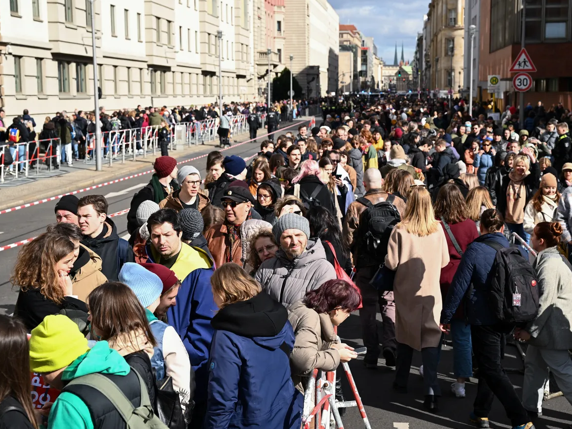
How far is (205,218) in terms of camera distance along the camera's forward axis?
7289mm

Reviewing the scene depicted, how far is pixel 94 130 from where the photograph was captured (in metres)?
30.0

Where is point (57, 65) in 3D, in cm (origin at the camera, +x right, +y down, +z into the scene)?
(-984, -644, 3407)

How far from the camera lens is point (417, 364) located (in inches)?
314

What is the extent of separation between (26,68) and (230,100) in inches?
1575

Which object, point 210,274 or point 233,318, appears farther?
point 210,274

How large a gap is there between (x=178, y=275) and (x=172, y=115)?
116 feet

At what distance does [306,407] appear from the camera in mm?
4680

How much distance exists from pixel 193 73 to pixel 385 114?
27.4 meters

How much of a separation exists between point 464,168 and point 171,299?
360 inches

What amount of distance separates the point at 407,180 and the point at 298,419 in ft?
15.5

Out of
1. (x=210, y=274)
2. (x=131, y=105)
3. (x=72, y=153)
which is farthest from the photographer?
(x=131, y=105)

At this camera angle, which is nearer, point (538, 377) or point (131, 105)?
point (538, 377)

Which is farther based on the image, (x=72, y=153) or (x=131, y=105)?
(x=131, y=105)

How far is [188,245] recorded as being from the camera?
5.80 m

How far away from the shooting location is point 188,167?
8.38 meters

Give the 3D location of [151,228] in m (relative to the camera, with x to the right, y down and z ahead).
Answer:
(-0.93, 0.10, 5.42)

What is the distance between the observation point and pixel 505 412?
6636mm

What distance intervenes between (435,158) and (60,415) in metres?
11.2

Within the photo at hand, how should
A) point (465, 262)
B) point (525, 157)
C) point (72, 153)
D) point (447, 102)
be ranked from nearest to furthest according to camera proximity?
1. point (465, 262)
2. point (525, 157)
3. point (72, 153)
4. point (447, 102)

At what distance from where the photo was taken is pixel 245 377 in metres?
4.07

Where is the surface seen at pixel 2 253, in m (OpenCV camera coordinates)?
(-4.81, 0.66, 13.44)

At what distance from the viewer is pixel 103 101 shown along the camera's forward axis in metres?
39.1
